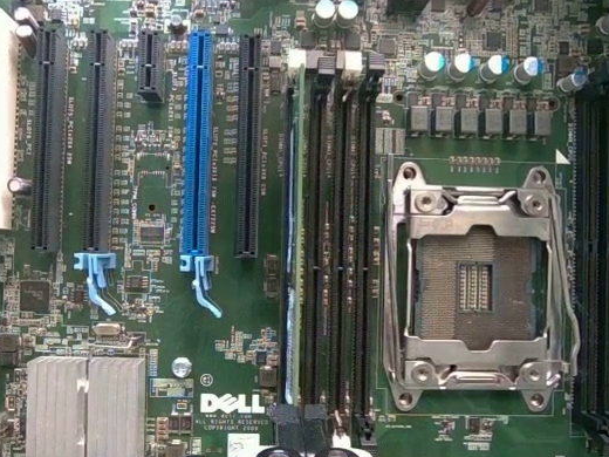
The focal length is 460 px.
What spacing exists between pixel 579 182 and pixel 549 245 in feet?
0.110

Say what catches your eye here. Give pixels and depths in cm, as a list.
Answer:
- motherboard (161,348): 18.6 cm
- ram (291,254): 18.6 cm
- processor socket (474,279): 19.7 cm

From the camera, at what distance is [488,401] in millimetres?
196

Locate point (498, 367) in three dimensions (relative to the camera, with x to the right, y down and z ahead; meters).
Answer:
(0.080, 0.058, 0.193)

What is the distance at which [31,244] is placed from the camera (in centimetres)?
18.4

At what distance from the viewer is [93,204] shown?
0.594ft

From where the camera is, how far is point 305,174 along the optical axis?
193mm

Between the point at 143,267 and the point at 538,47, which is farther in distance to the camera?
the point at 538,47

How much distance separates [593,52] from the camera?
210 mm

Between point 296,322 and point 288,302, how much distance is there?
0.011 metres

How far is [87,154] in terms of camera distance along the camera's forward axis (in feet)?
0.605

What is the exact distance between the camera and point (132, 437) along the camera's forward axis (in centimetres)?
17.6

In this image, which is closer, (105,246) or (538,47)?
(105,246)

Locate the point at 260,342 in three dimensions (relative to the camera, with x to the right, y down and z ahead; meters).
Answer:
(-0.018, 0.048, 0.190)

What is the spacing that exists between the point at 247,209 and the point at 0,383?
125 millimetres

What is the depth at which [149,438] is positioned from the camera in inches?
7.18

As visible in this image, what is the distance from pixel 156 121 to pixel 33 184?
56 mm
